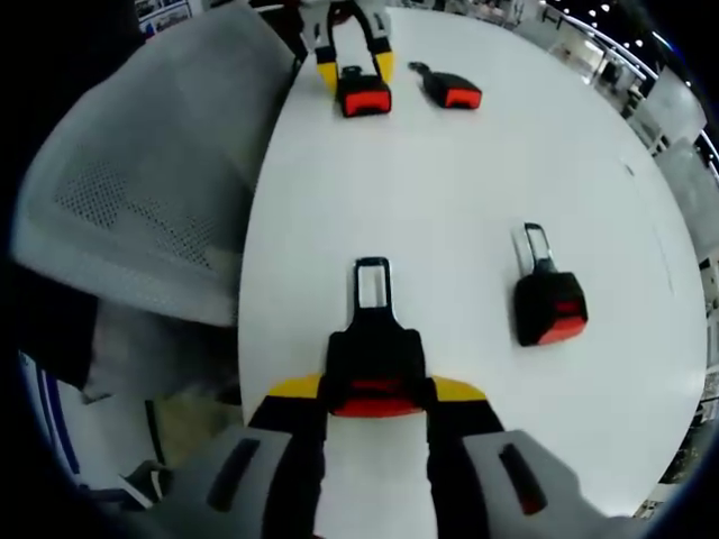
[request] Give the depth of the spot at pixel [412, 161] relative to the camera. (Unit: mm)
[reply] 180 millimeters.
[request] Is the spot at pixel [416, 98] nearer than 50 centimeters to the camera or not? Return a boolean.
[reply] True
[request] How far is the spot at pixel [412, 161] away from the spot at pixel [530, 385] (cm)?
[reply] 19.5 centimeters.
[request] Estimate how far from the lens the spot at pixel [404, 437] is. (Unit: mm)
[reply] 116 millimeters.
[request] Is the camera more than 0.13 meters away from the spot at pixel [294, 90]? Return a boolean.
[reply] True
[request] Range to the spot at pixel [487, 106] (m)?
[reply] 0.217 meters.
